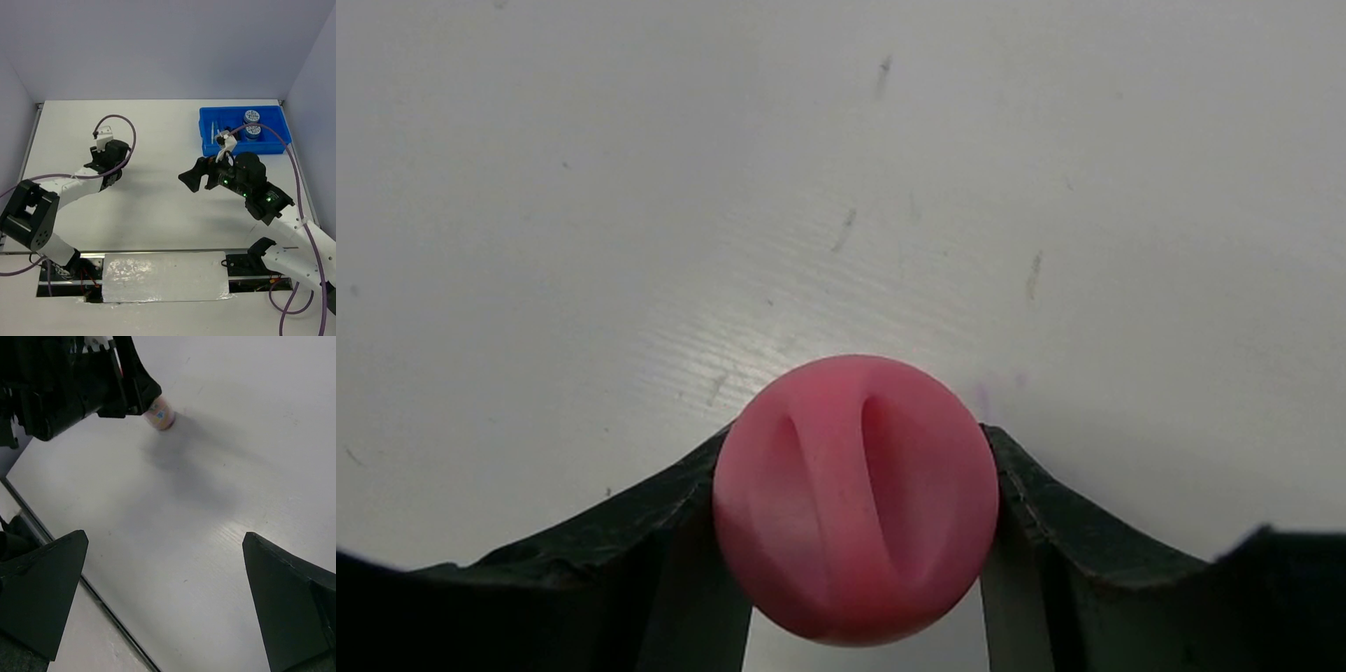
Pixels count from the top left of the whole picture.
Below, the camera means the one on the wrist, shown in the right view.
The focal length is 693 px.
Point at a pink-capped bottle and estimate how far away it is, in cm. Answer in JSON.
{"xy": [856, 518], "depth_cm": 9.6}
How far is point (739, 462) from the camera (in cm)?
10.3
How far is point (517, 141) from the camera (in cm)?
24.1
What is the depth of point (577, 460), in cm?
22.4
